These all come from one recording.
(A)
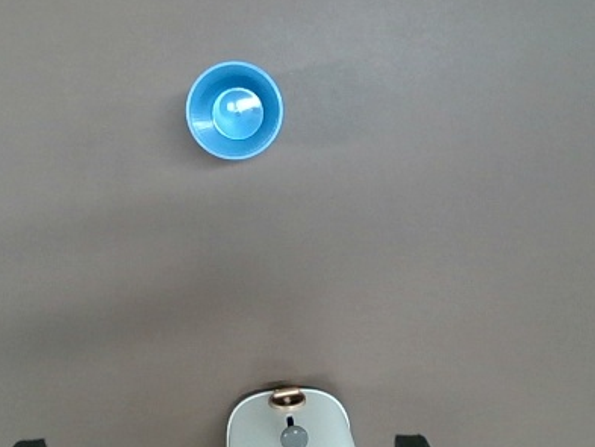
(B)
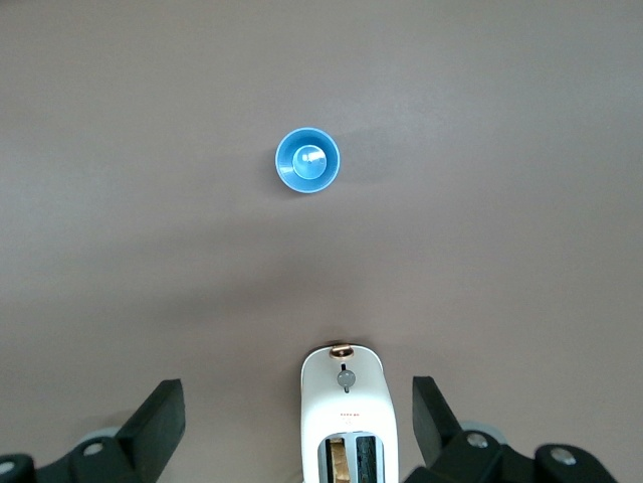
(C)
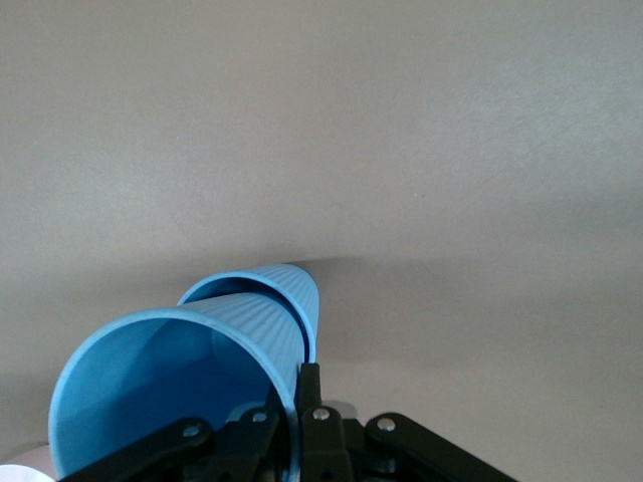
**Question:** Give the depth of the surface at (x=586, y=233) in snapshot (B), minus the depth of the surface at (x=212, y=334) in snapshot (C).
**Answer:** 0.397m

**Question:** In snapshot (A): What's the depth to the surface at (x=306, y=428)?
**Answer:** roughly 0.564m

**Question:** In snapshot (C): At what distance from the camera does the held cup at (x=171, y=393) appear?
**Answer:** roughly 0.183m

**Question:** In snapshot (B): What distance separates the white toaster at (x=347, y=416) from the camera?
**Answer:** roughly 0.514m

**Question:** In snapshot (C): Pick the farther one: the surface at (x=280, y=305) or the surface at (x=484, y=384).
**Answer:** the surface at (x=484, y=384)

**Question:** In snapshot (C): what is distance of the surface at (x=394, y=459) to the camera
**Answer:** roughly 0.100m

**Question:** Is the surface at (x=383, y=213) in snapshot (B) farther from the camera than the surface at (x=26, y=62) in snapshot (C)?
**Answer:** yes

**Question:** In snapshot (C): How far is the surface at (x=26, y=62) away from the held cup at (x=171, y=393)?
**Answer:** roughly 0.314m

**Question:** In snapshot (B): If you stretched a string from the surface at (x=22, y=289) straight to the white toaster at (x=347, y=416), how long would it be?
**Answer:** roughly 0.570m

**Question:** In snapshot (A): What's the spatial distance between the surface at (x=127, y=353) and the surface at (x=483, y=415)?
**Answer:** roughly 0.408m

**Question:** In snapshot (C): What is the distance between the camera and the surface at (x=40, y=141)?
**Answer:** roughly 0.329m

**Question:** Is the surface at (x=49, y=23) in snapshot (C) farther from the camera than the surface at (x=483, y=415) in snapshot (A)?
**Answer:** no

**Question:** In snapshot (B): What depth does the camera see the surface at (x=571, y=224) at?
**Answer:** roughly 0.616m

